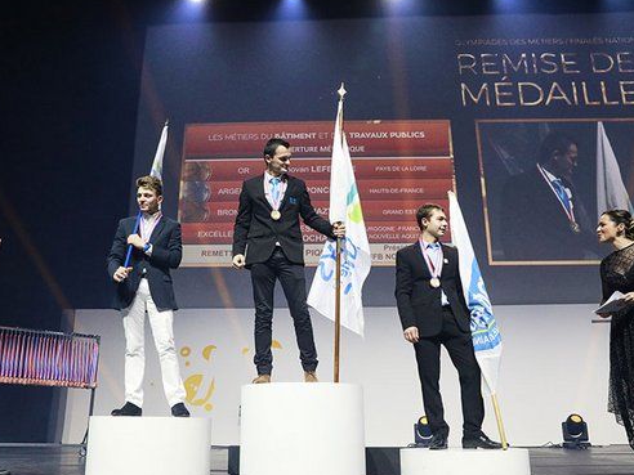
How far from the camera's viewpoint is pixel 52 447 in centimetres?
602

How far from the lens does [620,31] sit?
672 cm

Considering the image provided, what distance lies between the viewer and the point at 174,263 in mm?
3317

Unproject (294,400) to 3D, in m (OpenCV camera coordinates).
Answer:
(-0.11, 0.76, 2.81)

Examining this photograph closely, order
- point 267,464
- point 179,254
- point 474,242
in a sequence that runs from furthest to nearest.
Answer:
point 474,242 → point 179,254 → point 267,464

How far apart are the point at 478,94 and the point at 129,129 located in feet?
12.5

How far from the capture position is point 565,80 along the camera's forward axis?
6.49 metres

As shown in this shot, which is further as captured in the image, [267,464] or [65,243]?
[65,243]

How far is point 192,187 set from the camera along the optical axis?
6.12 meters

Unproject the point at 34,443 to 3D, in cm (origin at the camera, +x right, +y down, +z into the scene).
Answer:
(-305, 223, 635)

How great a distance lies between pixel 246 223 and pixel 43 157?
3.86 m

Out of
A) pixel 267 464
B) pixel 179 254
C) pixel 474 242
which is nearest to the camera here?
pixel 267 464

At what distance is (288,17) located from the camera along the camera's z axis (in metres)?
6.99

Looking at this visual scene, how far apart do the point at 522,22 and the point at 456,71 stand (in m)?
0.99

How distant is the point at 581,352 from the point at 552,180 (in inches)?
78.3

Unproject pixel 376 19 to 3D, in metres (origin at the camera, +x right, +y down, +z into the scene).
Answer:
(0.66, -2.44, 6.90)

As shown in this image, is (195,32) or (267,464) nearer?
(267,464)

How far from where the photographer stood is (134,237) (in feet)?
10.6

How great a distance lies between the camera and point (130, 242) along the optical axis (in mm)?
3215

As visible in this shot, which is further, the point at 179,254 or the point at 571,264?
the point at 571,264

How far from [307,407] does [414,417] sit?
4.10m

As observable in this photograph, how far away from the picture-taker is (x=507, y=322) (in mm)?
6633

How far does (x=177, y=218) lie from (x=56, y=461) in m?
2.58
